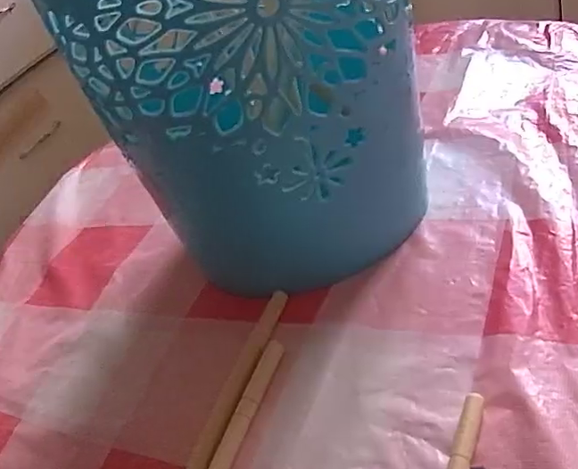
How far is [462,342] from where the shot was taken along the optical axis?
0.151m

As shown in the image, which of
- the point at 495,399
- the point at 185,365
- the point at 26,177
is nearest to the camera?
the point at 495,399

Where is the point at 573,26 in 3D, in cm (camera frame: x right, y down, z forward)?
(17.7, -15.0, 31.6)

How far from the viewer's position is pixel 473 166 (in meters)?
0.221

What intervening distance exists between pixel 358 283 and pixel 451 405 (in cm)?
6.1

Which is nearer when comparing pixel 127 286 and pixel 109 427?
pixel 109 427

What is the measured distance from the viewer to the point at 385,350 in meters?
0.159

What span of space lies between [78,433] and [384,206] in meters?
0.133

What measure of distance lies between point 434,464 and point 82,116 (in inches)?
57.04

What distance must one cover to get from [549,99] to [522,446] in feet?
0.629

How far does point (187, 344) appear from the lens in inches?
7.56

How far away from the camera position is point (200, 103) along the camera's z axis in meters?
0.145

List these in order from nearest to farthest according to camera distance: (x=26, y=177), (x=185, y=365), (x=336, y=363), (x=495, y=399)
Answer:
(x=495, y=399), (x=336, y=363), (x=185, y=365), (x=26, y=177)

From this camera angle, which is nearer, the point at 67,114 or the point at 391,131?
the point at 391,131

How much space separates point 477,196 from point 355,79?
0.080 m

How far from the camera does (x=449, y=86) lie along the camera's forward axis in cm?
28.6

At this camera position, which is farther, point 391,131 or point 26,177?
point 26,177

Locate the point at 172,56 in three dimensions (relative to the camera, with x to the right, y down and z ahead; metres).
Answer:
(-0.031, -0.047, 0.136)

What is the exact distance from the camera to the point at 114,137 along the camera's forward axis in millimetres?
173

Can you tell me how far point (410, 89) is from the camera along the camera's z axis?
17.6cm

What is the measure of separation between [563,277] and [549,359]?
0.111ft

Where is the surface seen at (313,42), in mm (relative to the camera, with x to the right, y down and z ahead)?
(4, -51, 140)

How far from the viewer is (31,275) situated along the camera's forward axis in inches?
10.88
